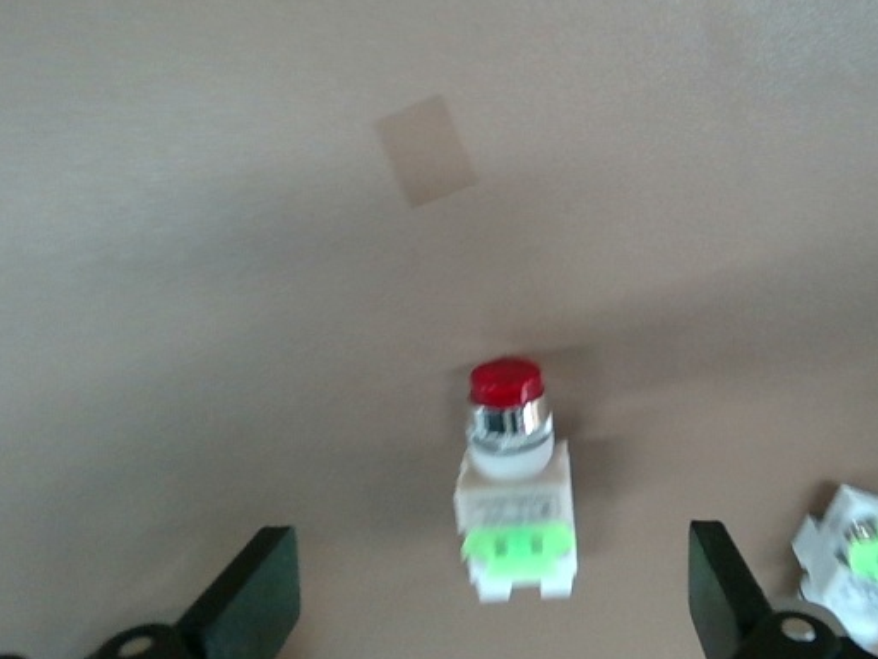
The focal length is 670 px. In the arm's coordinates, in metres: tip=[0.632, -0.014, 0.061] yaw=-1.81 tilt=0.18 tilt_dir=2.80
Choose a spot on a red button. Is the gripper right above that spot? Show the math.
Red button: pixel (505, 382)
Going straight down, the gripper lands at: (508, 451)
Offset right in the picture ≈ -0.001 m
Offset up in the picture ≈ 0.020 m
Picture right, in the arm's axes = (cos(yaw), sin(yaw)) = (cos(-1.81), sin(-1.81)) = (-0.237, -0.972)
Picture up, in the arm's axes = (-sin(yaw), cos(yaw)) = (0.972, -0.237)
Move = offset right · picture right + offset up · picture up = -0.001 · (-0.237, -0.972) + 0.020 · (0.972, -0.237) = (0.020, -0.004) m
New position = tip + move = (0.632, -0.014) + (0.020, -0.004) = (0.652, -0.018) m
Distance to move = √(0.020² + (-0.004)²) = 0.02040 m
Lined up (within 0.02 m)? 0.02040 ≥ 0.02, so no
